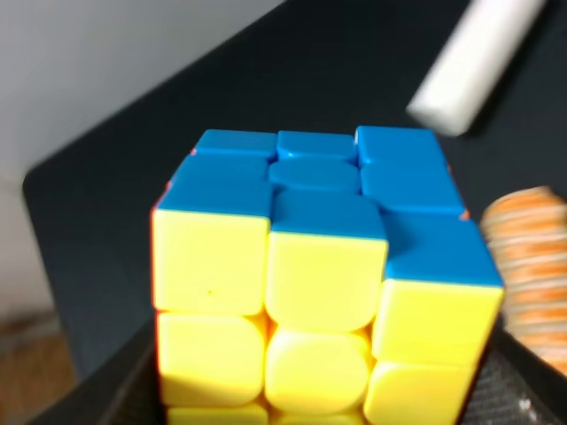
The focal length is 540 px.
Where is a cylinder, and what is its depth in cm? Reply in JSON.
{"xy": [474, 62], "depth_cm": 45.7}
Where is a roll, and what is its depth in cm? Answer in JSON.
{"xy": [532, 266], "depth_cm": 40.7}
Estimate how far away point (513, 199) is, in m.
0.428
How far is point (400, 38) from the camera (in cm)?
52.2
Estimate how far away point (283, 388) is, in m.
0.089
